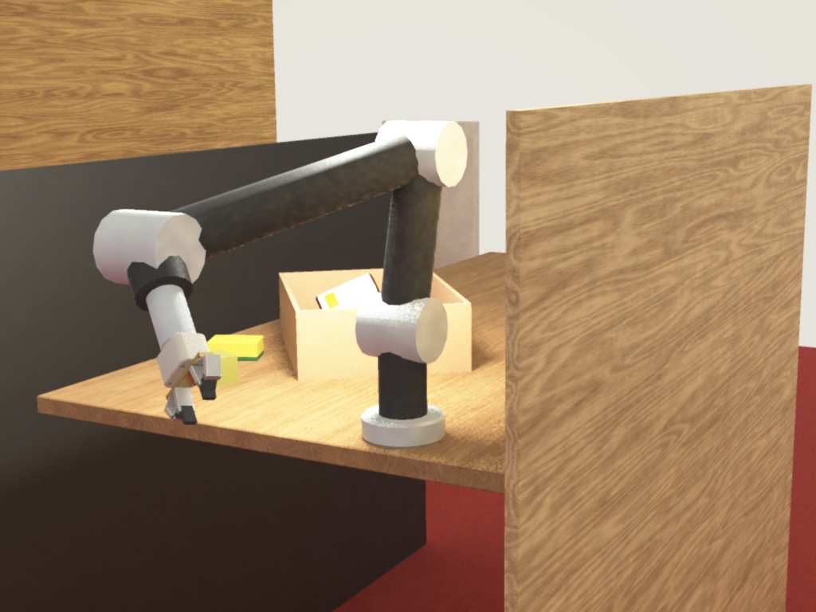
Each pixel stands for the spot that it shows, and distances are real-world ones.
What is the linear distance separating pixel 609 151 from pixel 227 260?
1.231m

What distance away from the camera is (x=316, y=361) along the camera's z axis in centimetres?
204.6

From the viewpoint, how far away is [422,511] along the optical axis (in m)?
3.704

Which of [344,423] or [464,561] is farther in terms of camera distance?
[464,561]

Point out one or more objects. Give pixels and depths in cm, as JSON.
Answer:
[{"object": "sponge", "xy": [239, 346], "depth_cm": 218.9}]

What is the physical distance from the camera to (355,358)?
2.056 m

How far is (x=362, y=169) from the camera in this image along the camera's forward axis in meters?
1.605

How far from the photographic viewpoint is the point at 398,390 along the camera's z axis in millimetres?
1685

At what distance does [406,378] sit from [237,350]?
0.593 meters

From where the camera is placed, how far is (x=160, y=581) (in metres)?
2.638

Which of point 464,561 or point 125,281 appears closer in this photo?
point 125,281

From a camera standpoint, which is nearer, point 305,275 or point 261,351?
point 261,351

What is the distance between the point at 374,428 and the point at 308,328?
390 mm

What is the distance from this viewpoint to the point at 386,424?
167.6 centimetres

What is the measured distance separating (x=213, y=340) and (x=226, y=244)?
73.2cm

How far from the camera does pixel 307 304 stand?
2.424 metres

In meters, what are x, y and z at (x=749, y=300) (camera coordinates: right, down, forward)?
(0.726, -0.011, 2.572)

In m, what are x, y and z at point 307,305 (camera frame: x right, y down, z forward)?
(-0.200, -0.001, 2.425)
